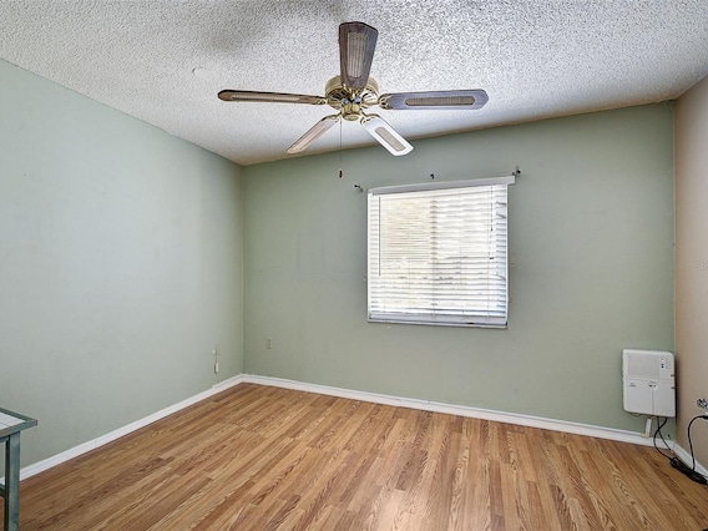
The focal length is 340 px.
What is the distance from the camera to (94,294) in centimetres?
228

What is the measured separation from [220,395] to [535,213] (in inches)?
130

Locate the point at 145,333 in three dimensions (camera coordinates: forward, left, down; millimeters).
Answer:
(2652, 1691, 549)

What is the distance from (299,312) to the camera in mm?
3512

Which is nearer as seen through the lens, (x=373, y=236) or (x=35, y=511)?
(x=35, y=511)

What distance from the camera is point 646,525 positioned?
168 centimetres

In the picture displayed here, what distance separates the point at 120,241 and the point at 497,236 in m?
2.97

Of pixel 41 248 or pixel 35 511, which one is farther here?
pixel 41 248

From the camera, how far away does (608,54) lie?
1.86m

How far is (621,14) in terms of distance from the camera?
62.1 inches

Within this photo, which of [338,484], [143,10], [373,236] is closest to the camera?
[143,10]

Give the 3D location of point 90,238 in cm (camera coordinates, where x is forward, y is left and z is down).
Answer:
(227, 184, -19)

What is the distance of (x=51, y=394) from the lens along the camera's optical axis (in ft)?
6.67

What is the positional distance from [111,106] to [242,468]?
2.67m

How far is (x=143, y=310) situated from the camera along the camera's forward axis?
264 centimetres

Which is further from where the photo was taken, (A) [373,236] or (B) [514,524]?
(A) [373,236]

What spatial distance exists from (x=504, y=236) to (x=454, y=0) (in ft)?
5.89

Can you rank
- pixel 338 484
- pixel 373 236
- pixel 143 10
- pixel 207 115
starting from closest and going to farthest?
pixel 143 10 < pixel 338 484 < pixel 207 115 < pixel 373 236

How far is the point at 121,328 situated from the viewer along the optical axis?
8.11 ft

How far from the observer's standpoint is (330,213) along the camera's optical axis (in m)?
3.40

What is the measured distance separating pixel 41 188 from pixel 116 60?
913mm

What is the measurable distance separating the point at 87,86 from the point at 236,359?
271 centimetres

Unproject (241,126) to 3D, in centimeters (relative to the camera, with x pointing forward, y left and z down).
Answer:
(276, 94, -116)
